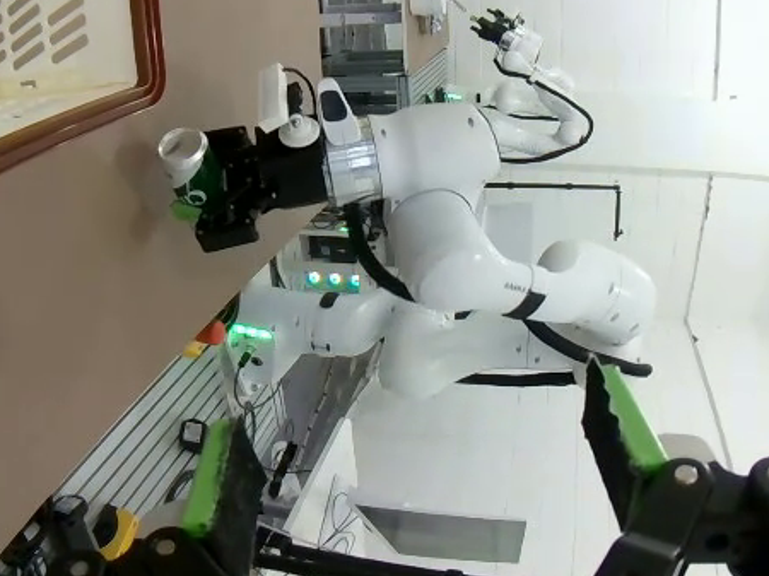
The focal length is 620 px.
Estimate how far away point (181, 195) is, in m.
0.601
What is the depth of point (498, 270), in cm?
61.7
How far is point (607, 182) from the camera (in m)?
4.554
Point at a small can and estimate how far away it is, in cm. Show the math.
Position in the image: (193, 171)
Endpoints: (181, 129), (203, 211)
Size in the image = sqrt((203 - 181)**2 + (211 - 129)**2) = 85 px
Real size ~ 8.5 cm
Distance from the camera = focal length * real size / size in the image = 620 * 8.5 / 85 = 62.0 cm
